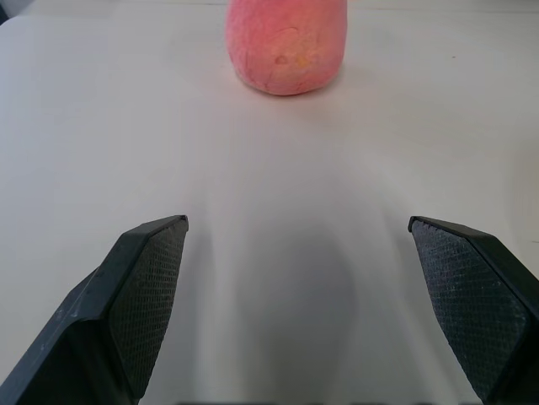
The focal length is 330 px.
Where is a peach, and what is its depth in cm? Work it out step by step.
Position in the image: (286, 46)
Edges: (226, 48), (344, 48)
Size in the image = 344 − 226 = 118 px
True size ≈ 6.2 cm
Distance from the camera = focal length × true size / size in the image = 330 × 6.2 / 118 = 17.3 cm
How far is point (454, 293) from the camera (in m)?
0.079
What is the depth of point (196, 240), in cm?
12.6
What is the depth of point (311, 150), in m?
0.160
